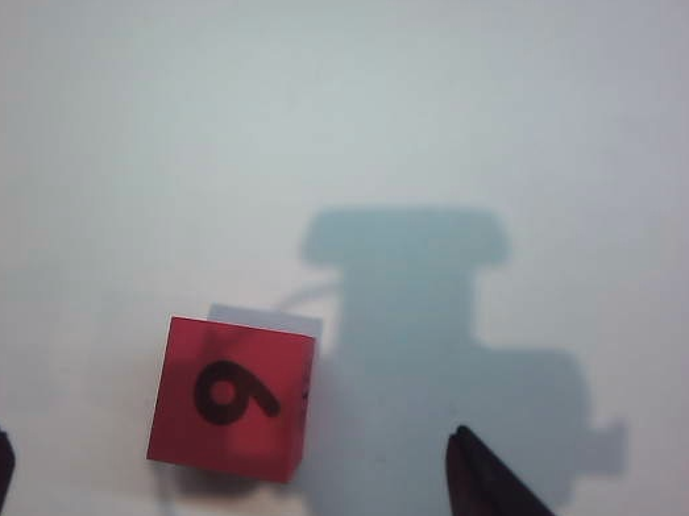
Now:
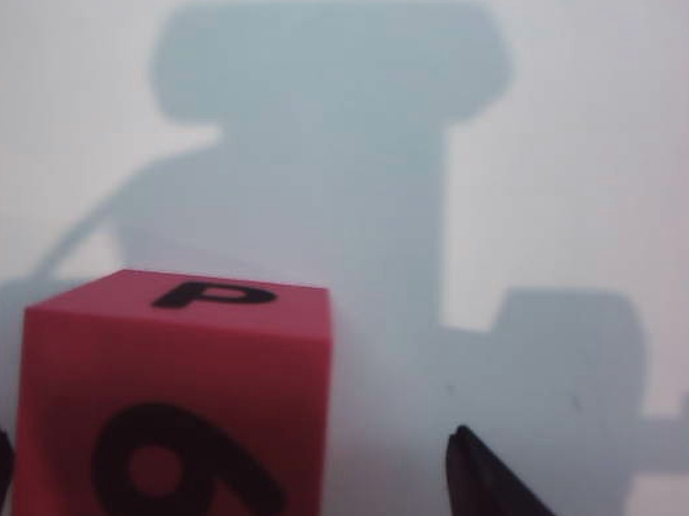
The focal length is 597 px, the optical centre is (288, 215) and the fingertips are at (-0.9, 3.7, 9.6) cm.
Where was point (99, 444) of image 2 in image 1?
[198, 379]
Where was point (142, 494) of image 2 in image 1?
[216, 403]
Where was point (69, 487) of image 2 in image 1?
[182, 399]
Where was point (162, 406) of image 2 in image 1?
[228, 362]
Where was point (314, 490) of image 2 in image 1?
[293, 404]
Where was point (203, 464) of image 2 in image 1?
[244, 390]
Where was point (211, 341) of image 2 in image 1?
[251, 333]
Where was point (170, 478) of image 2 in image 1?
[229, 396]
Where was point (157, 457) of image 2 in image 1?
[224, 386]
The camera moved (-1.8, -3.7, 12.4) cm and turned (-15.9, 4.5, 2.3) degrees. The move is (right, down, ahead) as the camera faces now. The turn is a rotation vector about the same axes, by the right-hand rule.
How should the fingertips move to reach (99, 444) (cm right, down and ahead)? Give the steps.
In image 1: (198, 379)
Lens distortion: small
Corrected for the turn = (198, 379) rotated by (15.9, -4.5, -2.3) degrees = (157, 215)
Parallax in y = 215 - 444 = -229 px
Pixels from centre = 215 - 215 = 0 px
Depth = (focal length * move down - pixels from centre * move ahead) / parallax = (597 * (-3.7) - 0 * 12.4) / (-229) = (-2208.9 - 0) / (-229) = -2208.9 / (-229) = 9.6 cm
Right of the camera = (x - centre x) * depth / focal length = (99 - 288) * 9.6 / 597 = -3.0 cm
Down from the camera = (y - centre y) * depth / focal length = (444 - 215) * 9.6 / 597 = 3.7 cm
From the fingertips = (right, down, depth) - fingertips = (-3.0, 3.7, 9.6) - (-0.9, 3.7, 9.6) = (-2.1, 0.0, 0.0) cm
Between the fingers? maybe
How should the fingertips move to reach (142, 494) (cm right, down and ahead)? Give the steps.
In image 1: (216, 403)
Lens distortion: small
Corrected for the turn = (216, 403) rotated by (15.9, -4.5, -2.3) degrees = (176, 236)
Parallax in y = 236 - 494 = -258 px
Pixels from centre = 236 - 215 = 21 px
Depth = (focal length * move down - pixels from centre * move ahead) / parallax = (597 * (-3.7) - 21 * 12.4) / (-258) = (-2208.9 - 260.4) / (-258) = -2469.3 / (-258) = 9.6 cm
Right of the camera = (x - centre x) * depth / focal length = (142 - 288) * 9.6 / 597 = -2.3 cm
Down from the camera = (y - centre y) * depth / focal length = (494 - 215) * 9.6 / 597 = 4.5 cm
From the fingertips = (right, down, depth) - fingertips = (-2.3, 4.5, 9.6) - (-0.9, 3.7, 9.6) = (-1.4, 0.8, 0.0) cm
Between the fingers? yes
